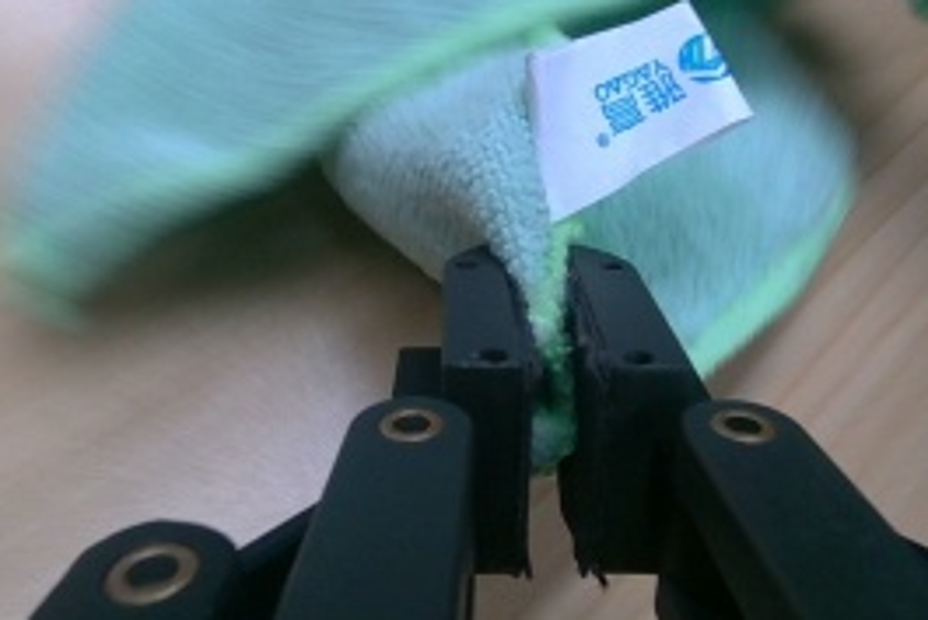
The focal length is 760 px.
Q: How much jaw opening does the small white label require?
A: approx. 0.9 inches
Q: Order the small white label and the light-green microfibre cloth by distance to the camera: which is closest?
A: the small white label
